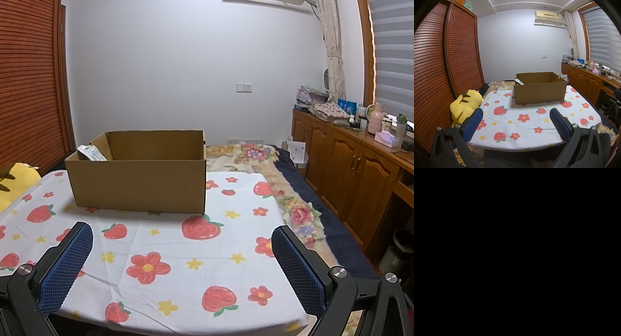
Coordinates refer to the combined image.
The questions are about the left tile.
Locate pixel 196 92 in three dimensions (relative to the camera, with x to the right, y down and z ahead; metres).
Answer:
(-0.105, -0.801, 2.173)

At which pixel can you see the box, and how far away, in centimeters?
[141,185], 42.3 centimeters

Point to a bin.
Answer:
(399, 251)

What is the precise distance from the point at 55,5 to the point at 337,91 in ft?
8.189

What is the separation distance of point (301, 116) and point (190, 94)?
1.212m

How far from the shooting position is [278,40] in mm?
1970

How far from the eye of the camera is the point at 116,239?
0.365 m

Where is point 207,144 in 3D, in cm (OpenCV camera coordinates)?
(0.3, -26.5, 242.0)

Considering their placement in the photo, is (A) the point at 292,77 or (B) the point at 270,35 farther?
(A) the point at 292,77

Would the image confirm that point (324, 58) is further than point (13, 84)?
Yes

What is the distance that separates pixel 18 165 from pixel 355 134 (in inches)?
78.91

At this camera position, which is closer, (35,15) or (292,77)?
(35,15)

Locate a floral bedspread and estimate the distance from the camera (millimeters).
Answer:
(257, 155), 1512 millimeters

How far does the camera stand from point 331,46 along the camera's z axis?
5.377 feet

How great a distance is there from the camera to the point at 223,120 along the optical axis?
2318 mm

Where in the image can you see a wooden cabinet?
[362,168]

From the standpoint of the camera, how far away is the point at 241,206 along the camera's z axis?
0.488 metres

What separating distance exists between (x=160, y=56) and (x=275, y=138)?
5.181ft

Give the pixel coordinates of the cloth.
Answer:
(153,246)

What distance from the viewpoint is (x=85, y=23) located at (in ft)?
5.656

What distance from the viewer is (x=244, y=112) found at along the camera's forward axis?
7.512 feet

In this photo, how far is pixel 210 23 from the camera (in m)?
1.873
